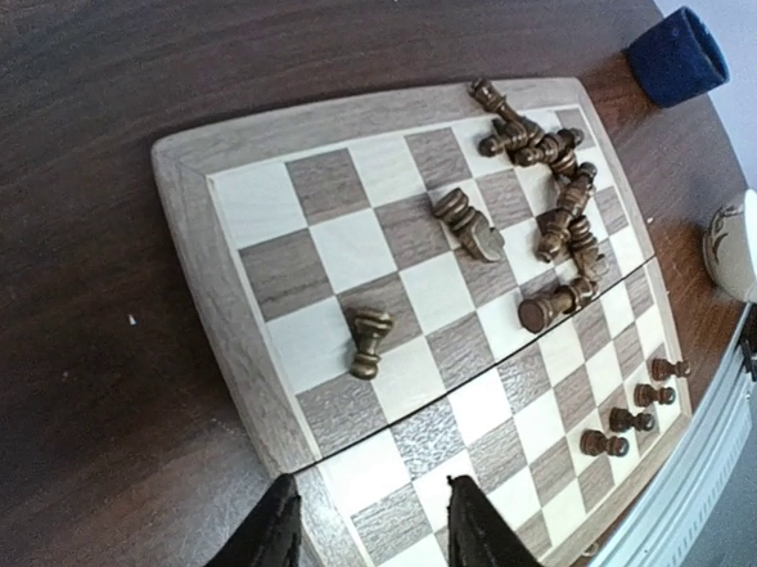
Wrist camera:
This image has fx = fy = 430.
1. how far in front of the tool tip is the cream-and-brown checkered wooden board at pixel <298, 207>, along the approach
a. 3.4 cm b. 10.6 cm c. 6.0 cm d. 18.9 cm
b
2. Is the fingertip distance to the white bowl at pixel <738, 235> shorter than 58 cm?
a. No b. Yes
b
3. Please give the horizontal and the vertical move that line up the jaws with the cream-and-brown checkered wooden board at pixel <298, 207>.
a. left: 3.2 cm; up: 3.9 cm b. right: 3.2 cm; up: 3.9 cm c. left: 3.2 cm; down: 3.9 cm d. right: 3.2 cm; down: 3.9 cm
a
